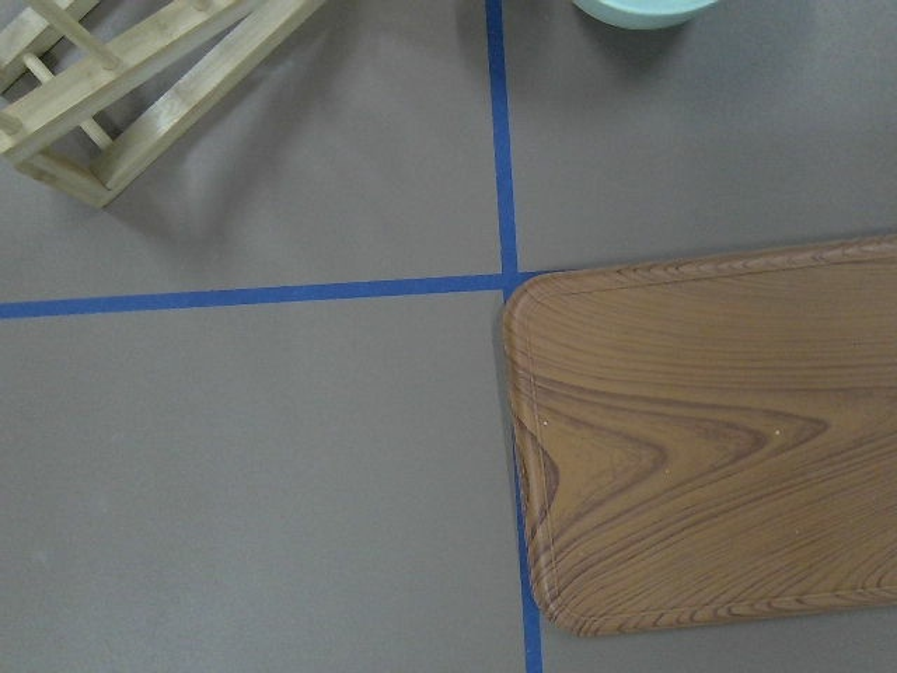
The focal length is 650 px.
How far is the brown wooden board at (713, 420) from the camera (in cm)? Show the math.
Real size: about 21.3 cm
Edge pixels: (697, 260), (735, 619)
Size in pixels = sqrt((735 - 697)^2 + (619 - 260)^2) = 361 px
Distance from the camera = focal length * real size / size in pixels = 650 * 21.3 / 361 = 38.4 cm
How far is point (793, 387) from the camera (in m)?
0.384
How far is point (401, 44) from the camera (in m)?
0.412
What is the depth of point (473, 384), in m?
0.403
